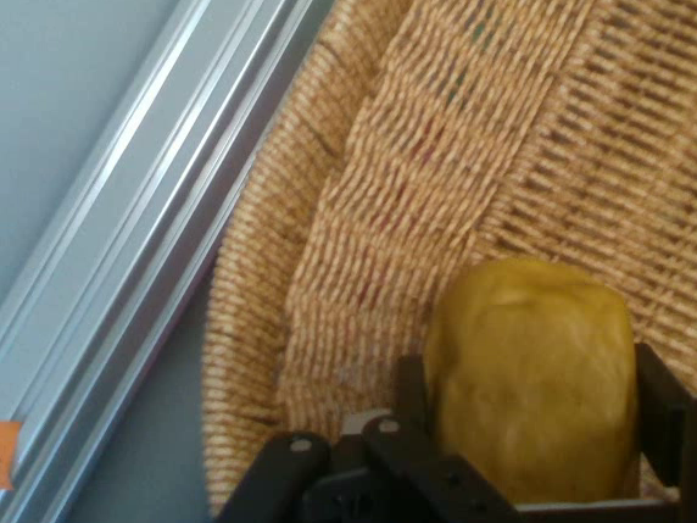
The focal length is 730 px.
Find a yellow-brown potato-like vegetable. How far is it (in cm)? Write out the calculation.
Pixel: (533, 368)
Edges: (426, 382), (636, 378)
Size in pixels = √((636 − 426)² + (382 − 378)²) = 210 px
Physical size ≈ 4.6 cm
Distance from the camera = focal length × physical size ÷ size in pixels = 730 × 4.6 ÷ 210 = 16.0 cm
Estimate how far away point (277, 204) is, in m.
0.195
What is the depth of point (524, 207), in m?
0.230
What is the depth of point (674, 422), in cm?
14.7
